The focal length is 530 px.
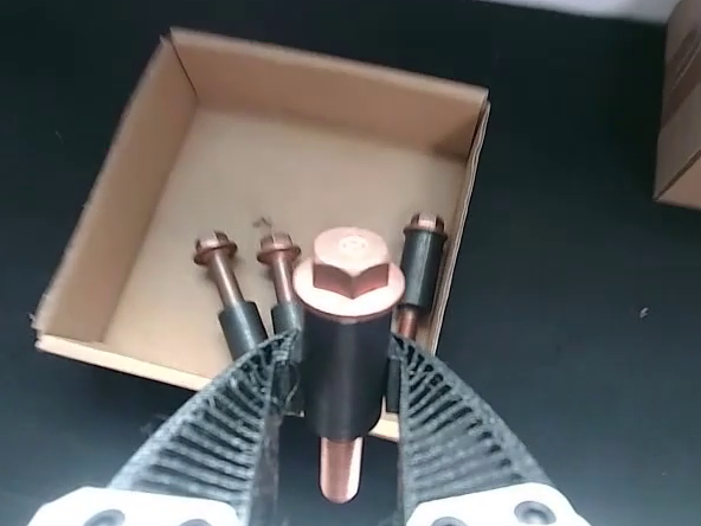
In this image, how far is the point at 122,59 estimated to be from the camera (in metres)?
0.319

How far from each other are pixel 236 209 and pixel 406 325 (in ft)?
0.353

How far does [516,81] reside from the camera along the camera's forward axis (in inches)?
11.56

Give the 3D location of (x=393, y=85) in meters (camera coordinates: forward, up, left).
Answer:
(0.247, 0.082, -0.020)

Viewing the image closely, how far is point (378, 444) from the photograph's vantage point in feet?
0.764

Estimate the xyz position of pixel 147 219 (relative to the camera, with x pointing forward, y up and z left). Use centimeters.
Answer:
(27.2, 2.2, 10.1)

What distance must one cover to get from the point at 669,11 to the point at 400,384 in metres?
0.294

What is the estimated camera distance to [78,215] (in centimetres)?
28.4

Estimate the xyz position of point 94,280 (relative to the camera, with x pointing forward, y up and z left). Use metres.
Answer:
(0.241, -0.008, 0.113)

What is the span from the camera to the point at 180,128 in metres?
0.285

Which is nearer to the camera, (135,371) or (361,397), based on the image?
(361,397)

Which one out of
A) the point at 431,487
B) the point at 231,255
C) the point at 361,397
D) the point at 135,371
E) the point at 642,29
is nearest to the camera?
the point at 431,487

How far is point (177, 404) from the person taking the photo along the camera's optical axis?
0.807ft

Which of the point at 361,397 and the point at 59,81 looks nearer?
the point at 361,397

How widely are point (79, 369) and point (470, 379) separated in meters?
0.181

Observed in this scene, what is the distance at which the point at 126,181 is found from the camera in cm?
25.1

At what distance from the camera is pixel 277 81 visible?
26.5cm

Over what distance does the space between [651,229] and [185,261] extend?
23.0 cm

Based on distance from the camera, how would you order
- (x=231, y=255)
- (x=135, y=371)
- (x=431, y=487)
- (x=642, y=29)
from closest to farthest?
(x=431, y=487) → (x=135, y=371) → (x=231, y=255) → (x=642, y=29)

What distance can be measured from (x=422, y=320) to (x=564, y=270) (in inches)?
2.99

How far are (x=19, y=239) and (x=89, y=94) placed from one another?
92mm

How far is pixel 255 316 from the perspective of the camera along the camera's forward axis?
9.40 inches
